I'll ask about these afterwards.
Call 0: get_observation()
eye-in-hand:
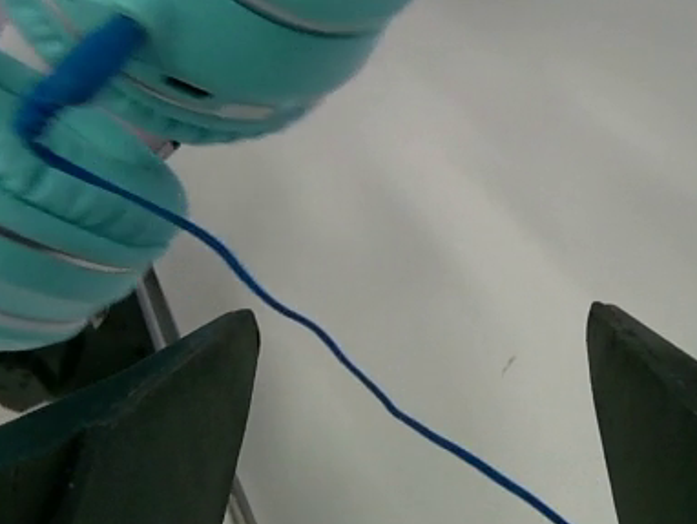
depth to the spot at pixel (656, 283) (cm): 38.3
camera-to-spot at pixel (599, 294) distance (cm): 40.1
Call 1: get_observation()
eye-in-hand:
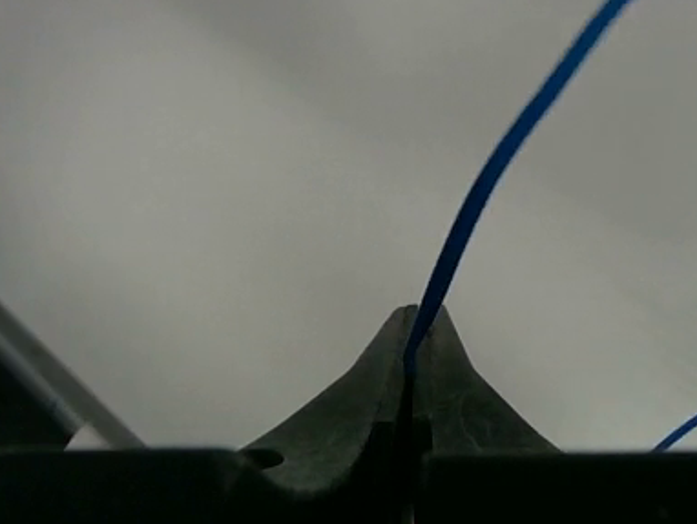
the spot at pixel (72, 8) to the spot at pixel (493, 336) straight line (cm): 27.9
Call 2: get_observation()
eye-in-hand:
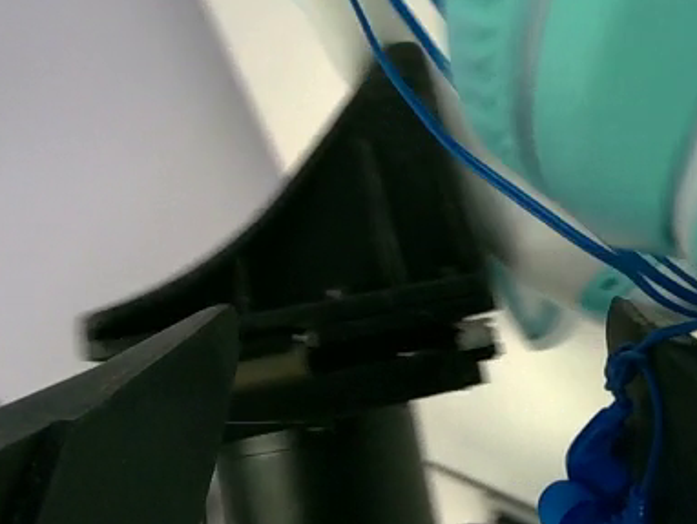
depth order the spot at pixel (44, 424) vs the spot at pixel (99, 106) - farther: spot at pixel (99, 106)
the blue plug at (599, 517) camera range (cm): 11.8
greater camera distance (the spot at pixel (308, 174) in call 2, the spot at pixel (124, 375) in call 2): spot at pixel (308, 174) in call 2
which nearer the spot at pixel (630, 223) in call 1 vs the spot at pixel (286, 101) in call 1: spot at pixel (630, 223) in call 1
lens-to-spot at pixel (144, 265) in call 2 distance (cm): 64.8
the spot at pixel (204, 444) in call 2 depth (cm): 13.5
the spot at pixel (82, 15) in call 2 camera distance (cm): 63.1
